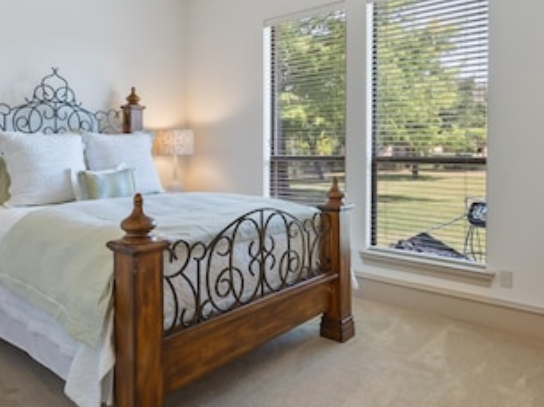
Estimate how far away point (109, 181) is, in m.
3.049
